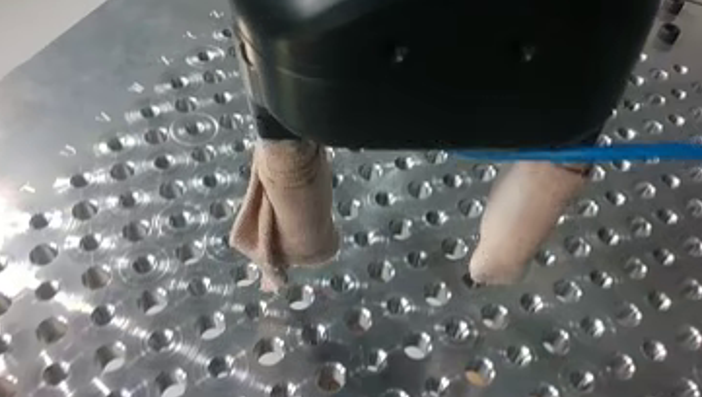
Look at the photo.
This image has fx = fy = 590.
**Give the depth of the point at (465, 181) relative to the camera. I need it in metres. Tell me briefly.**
Relative to the camera, the point at (465, 181) sits at a depth of 0.226 metres.

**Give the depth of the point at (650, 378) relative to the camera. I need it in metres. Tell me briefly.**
Relative to the camera, the point at (650, 378) sits at a depth of 0.179 metres.

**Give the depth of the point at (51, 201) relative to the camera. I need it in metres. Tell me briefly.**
Relative to the camera, the point at (51, 201) sits at a depth of 0.209 metres.

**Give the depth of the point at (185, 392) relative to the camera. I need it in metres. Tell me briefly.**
Relative to the camera, the point at (185, 392) sits at a depth of 0.169 metres.

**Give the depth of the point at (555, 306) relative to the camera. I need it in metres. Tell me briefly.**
Relative to the camera, the point at (555, 306) sits at a depth of 0.193 metres.

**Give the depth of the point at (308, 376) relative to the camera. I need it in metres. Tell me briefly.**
Relative to the camera, the point at (308, 376) sits at a depth of 0.174 metres.

